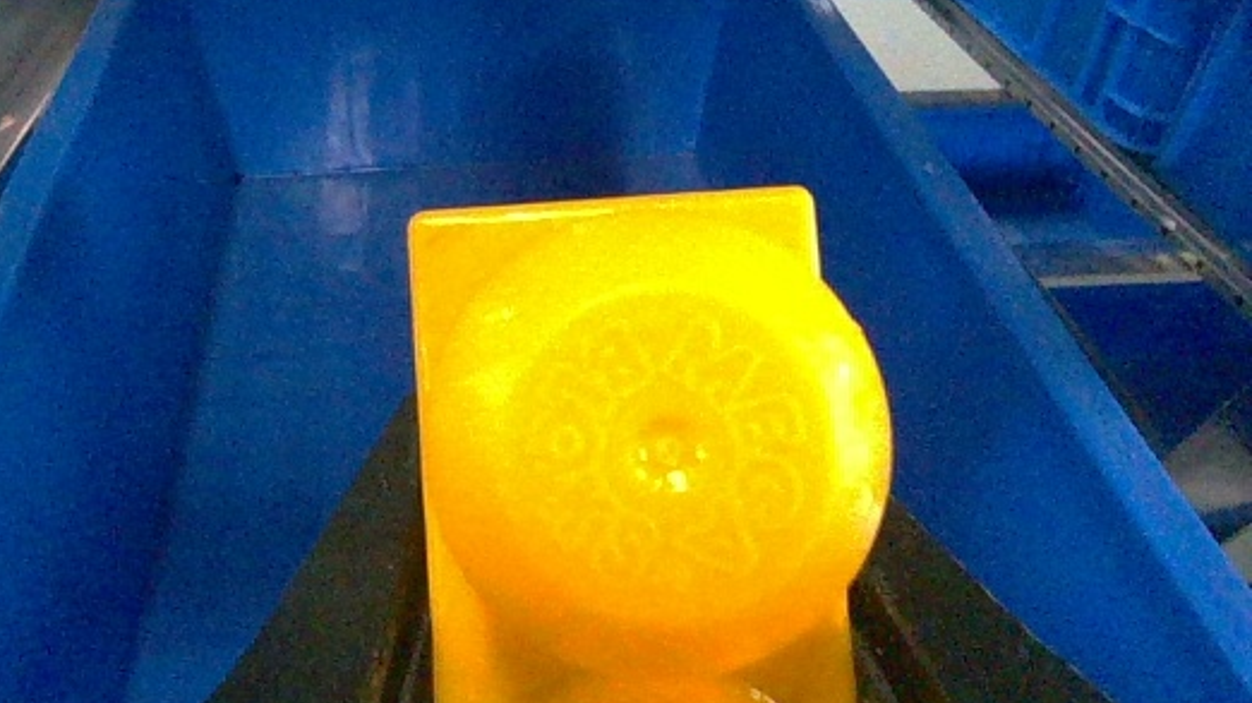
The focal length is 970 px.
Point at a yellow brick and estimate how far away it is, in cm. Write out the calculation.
Location: (641, 459)
Edge pixels: (422, 501), (891, 474)
Apparent span = sqrt((891 - 422)**2 + (501 - 474)**2) = 470 px
Actual span ~ 3.2 cm
Depth = focal length * actual span / apparent span = 970 * 3.2 / 470 = 6.6 cm
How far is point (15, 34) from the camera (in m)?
0.803
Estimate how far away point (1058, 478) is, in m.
0.281
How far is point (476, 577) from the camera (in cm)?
6.6
